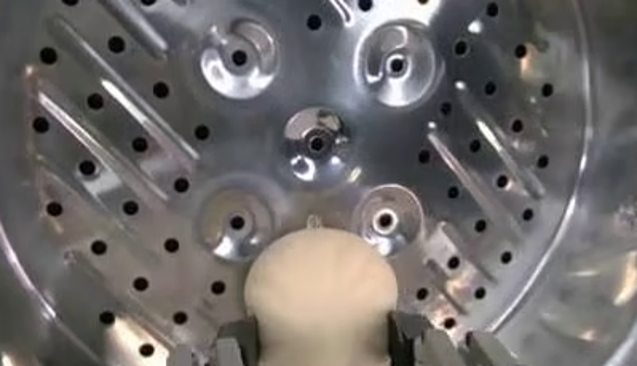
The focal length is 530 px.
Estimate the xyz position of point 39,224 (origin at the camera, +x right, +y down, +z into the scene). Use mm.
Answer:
(-118, 18, 217)

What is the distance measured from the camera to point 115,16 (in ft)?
0.693

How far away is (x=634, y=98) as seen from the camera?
9.57 inches

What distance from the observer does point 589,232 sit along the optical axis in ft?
0.860

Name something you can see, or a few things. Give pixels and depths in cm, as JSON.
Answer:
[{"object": "baozi", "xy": [318, 293], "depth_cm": 22.1}]

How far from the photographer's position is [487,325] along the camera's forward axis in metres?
0.282

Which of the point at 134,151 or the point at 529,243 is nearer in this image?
the point at 134,151

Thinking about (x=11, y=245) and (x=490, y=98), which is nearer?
(x=11, y=245)

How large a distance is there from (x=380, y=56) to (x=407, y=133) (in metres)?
0.038

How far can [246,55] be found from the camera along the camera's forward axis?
0.746 feet

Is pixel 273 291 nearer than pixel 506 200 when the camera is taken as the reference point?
Yes

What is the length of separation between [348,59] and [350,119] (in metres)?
0.026

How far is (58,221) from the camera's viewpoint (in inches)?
8.72

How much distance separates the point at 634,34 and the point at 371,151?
0.124m

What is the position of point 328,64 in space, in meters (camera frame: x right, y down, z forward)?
(0.004, -0.052, 0.237)

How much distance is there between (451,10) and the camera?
9.75 inches

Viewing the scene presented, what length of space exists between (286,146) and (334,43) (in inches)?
1.96

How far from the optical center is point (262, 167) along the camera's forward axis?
238 millimetres
